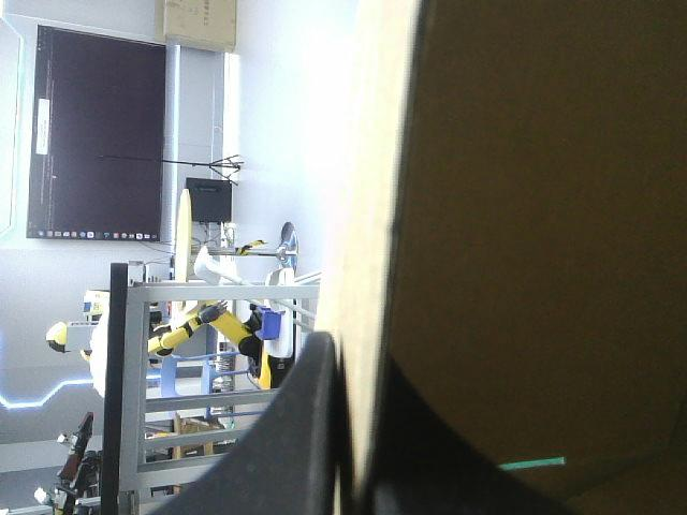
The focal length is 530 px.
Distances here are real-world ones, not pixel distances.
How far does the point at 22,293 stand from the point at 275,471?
5.679 metres

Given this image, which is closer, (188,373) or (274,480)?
(274,480)

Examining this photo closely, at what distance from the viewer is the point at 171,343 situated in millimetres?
3343

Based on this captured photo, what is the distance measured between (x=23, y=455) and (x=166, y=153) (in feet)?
10.122

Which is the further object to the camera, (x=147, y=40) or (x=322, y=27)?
(x=147, y=40)

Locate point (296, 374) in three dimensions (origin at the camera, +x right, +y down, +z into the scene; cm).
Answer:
(-0.8, 2.6, 9.6)

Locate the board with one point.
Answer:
(516, 237)

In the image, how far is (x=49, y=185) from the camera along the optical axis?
500.7 cm

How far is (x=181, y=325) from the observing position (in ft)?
10.775

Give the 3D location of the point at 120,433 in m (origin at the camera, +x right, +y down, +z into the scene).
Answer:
(-0.630, 0.587, 1.544)

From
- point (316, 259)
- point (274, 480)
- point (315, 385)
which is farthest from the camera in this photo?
point (316, 259)

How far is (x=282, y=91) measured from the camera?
3978 mm

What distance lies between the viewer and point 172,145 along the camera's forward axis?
533.2 centimetres

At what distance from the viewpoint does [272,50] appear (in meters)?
4.276

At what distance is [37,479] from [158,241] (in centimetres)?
237.7

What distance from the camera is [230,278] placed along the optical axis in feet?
7.213

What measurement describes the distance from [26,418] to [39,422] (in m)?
0.113

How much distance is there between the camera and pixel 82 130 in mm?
5090
